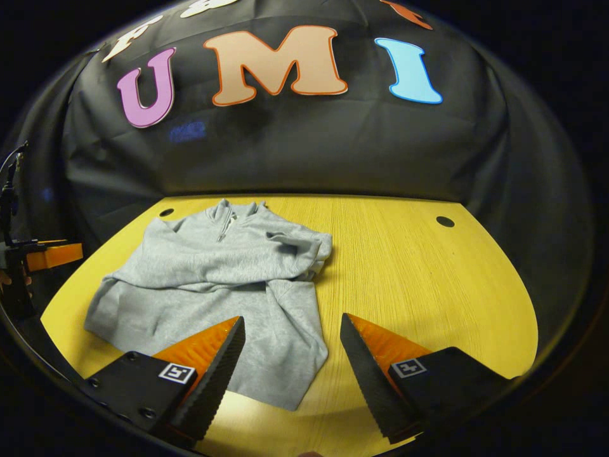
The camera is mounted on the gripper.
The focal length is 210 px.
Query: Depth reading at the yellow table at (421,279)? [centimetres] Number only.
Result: 30.9
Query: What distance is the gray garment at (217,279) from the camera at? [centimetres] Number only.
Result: 27.4
